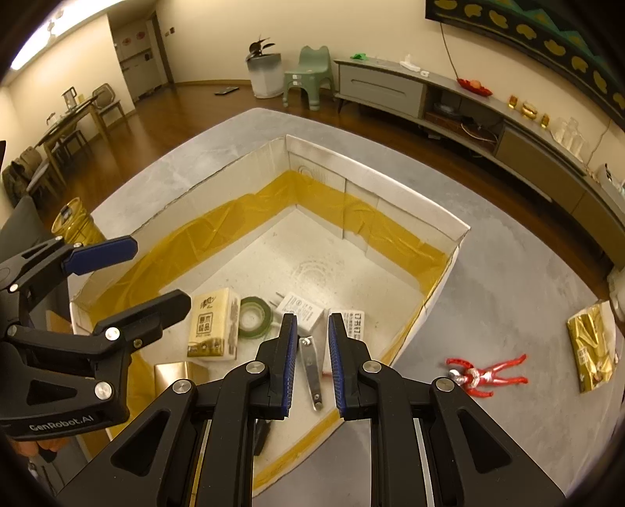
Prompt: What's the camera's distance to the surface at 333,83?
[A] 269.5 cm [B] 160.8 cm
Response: [B]

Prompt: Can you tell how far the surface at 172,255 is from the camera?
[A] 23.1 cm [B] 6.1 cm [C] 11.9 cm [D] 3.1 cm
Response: [A]

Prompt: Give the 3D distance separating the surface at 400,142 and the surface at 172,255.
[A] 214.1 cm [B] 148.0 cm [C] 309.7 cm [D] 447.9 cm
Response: [B]

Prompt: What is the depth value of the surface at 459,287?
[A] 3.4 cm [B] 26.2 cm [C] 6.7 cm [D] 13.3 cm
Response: [B]

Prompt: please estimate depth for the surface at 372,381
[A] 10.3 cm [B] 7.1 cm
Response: [B]

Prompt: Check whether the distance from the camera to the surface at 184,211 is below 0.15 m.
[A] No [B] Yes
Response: [A]

